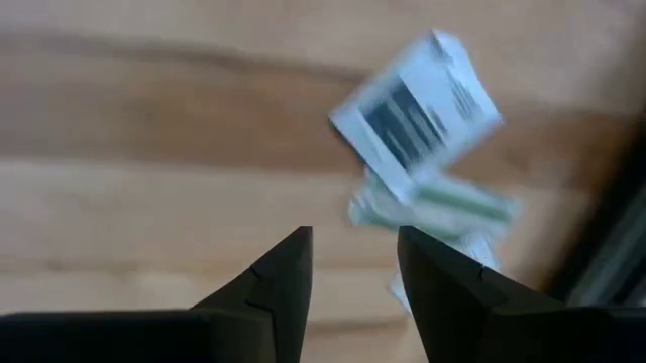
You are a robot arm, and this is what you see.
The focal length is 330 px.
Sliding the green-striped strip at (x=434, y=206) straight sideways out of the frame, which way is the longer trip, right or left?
left

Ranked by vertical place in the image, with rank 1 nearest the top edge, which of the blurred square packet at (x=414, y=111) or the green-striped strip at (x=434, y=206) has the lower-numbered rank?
the blurred square packet

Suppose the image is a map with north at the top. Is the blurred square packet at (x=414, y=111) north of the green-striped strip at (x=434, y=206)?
yes

